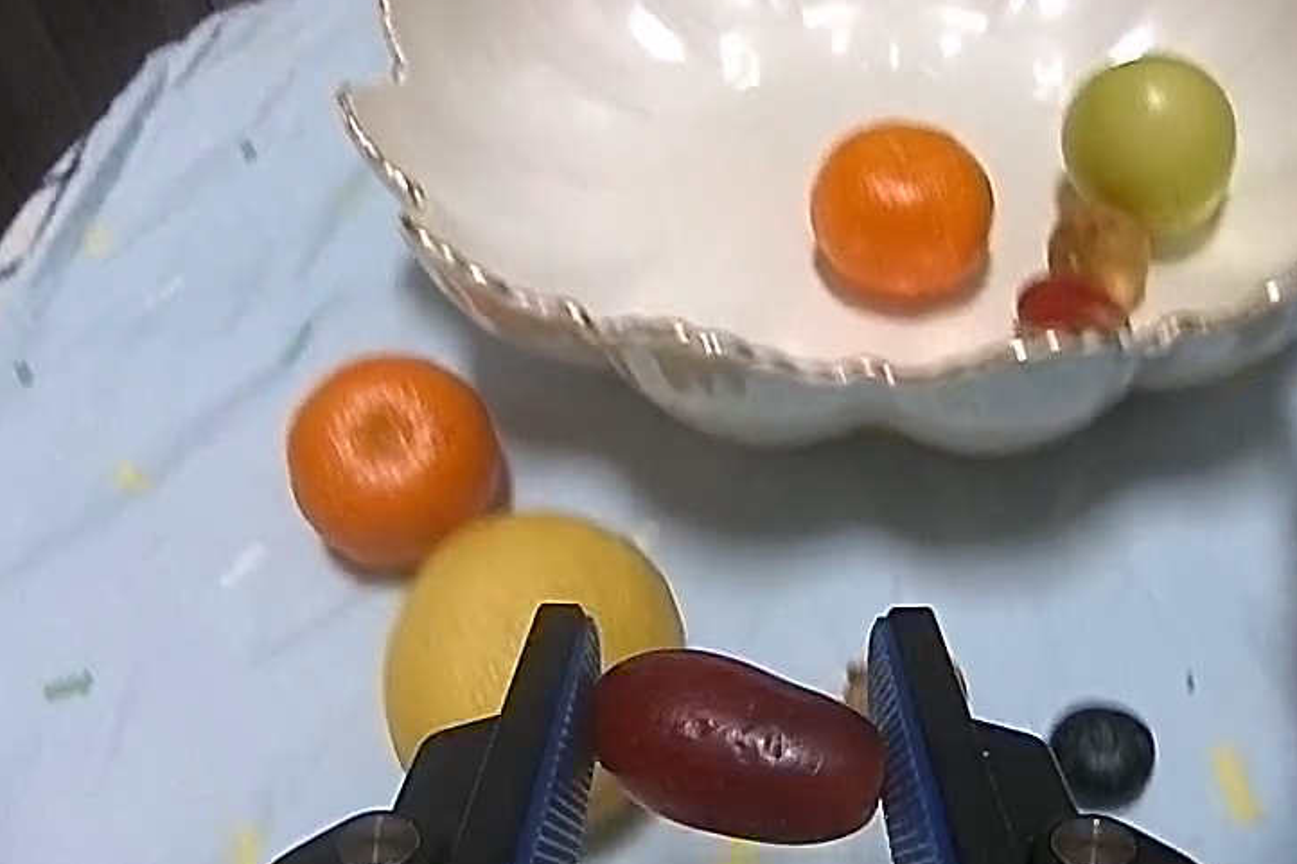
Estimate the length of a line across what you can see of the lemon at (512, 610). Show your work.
Real size ≈ 5.0 cm
Endpoints: (384, 667), (643, 553)
Size in pixels = sqrt((643 - 384)^2 + (667 - 553)^2) = 283 px
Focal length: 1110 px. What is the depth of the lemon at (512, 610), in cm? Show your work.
Depth = focal length * real size / size in pixels = 1110 * 5.0 / 283 = 19.6 cm
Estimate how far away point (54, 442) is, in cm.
26.9
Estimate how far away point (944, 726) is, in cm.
9.3
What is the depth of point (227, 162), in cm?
35.8
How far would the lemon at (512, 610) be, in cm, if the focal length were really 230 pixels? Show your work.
Depth = focal length * real size / size in pixels = 230 * 5.0 / 283 = 4.1 cm
